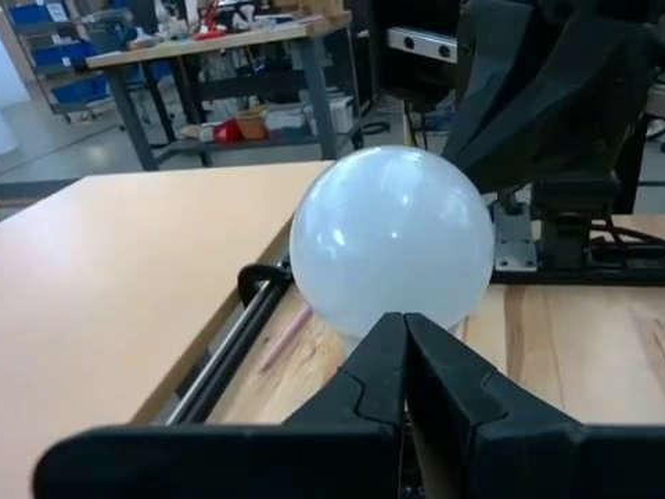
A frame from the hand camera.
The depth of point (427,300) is 5 in.
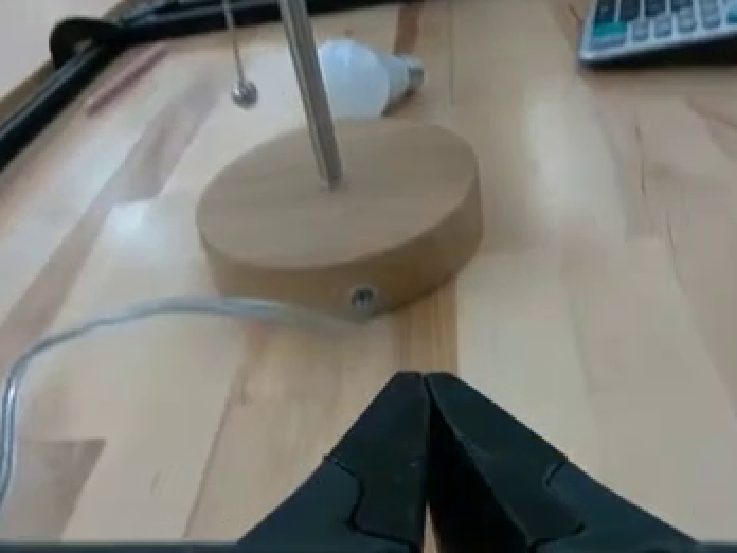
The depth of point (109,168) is 19 in.
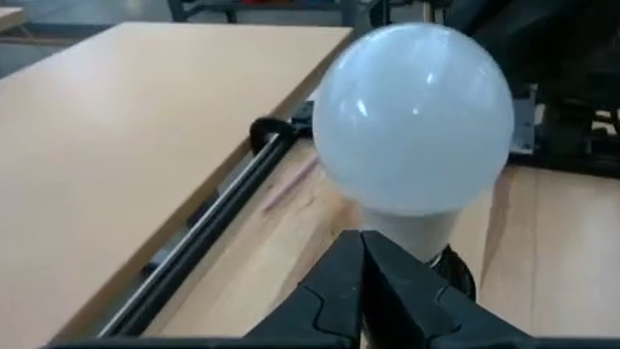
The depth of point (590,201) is 18 in.
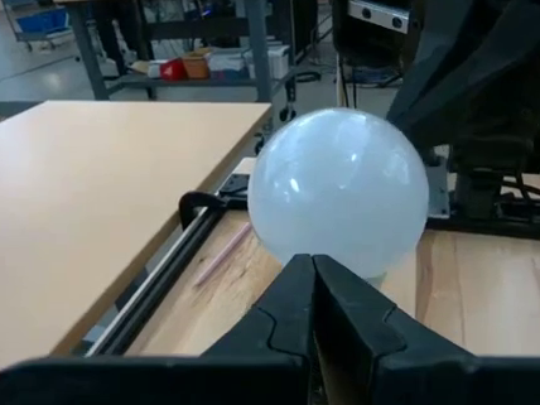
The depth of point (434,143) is 7 in.
